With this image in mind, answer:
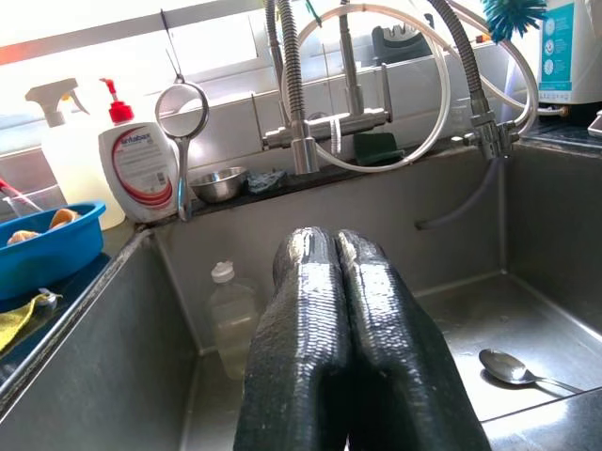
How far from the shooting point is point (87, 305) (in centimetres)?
32.9

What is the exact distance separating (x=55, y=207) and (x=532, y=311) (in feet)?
2.275

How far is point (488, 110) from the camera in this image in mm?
417

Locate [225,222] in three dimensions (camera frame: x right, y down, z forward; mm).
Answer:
(-114, -1, 540)

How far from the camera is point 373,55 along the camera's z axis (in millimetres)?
614

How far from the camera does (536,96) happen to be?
447 mm

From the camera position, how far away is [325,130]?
1.705 ft

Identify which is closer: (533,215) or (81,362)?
(81,362)

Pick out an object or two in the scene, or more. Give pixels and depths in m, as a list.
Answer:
- small bottle (228, 314): 0.496 m

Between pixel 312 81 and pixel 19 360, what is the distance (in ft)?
1.526

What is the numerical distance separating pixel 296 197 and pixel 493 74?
34.5 centimetres

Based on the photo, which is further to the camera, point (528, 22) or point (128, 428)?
point (528, 22)

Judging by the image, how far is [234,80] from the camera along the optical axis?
2.022 ft

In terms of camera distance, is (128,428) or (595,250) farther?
(595,250)

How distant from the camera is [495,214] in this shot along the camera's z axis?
23.12 inches

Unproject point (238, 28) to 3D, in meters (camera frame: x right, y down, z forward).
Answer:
(-0.107, -0.316, 0.603)

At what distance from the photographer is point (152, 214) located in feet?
1.688

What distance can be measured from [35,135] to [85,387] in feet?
1.285
